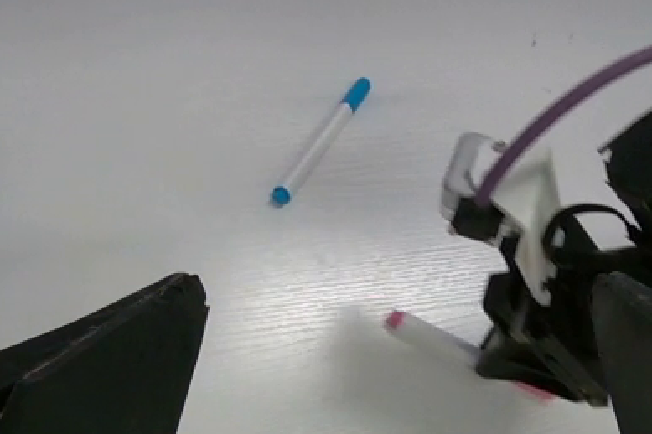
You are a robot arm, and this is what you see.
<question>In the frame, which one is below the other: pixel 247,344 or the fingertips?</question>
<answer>Pixel 247,344 appears below the fingertips in the frame.</answer>
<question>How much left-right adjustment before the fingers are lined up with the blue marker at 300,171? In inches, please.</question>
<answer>Approximately 2.9 in to the left.</answer>
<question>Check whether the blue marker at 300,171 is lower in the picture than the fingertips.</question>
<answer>No.</answer>
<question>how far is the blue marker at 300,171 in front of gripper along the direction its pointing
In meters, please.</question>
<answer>About 0.214 m.</answer>
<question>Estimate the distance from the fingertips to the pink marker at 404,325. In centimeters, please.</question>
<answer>Around 27.7 cm to the pink marker at 404,325.</answer>
